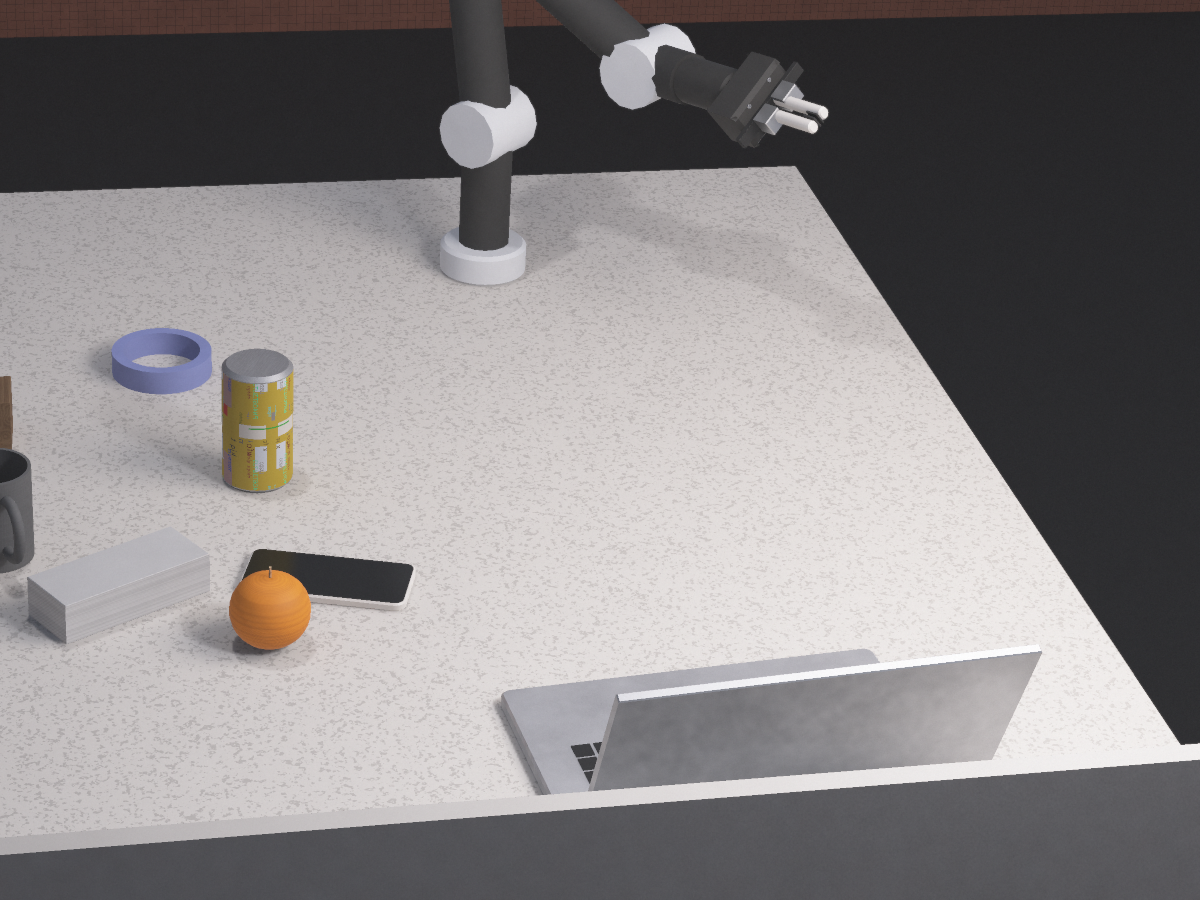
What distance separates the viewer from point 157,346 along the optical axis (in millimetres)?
3034

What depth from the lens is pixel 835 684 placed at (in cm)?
222.2

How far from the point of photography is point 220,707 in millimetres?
2486

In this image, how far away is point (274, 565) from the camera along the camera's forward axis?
105.27 inches

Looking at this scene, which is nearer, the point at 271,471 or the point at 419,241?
the point at 271,471

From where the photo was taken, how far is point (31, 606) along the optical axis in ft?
8.483

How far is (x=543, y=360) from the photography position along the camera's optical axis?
3.075 meters

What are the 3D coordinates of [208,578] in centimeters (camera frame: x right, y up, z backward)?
(-34.4, -11.3, -263.7)

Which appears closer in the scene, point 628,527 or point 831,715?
point 831,715

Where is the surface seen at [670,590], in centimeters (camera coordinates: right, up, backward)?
(6.3, -12.6, -269.0)

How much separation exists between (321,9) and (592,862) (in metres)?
4.391

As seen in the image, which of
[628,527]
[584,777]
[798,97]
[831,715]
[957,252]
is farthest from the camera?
[957,252]

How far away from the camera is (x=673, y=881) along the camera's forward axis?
7.112ft

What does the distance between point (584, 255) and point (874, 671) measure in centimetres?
116.7

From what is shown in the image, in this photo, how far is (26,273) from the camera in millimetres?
3186

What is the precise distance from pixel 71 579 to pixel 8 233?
800 millimetres

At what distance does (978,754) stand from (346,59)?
4.073 metres
